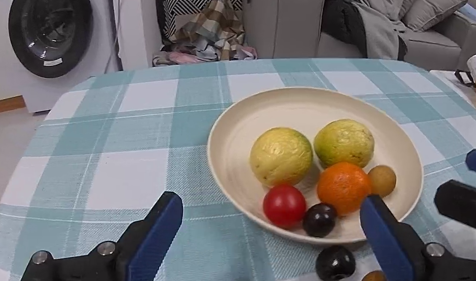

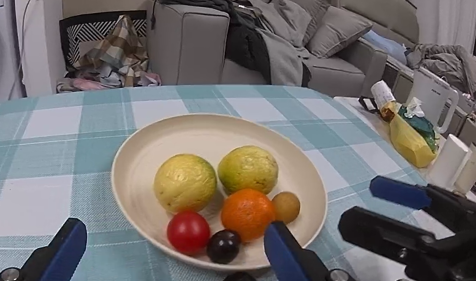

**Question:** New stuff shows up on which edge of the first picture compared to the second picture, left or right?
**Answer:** left

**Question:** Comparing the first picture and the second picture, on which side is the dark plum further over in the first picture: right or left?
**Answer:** right

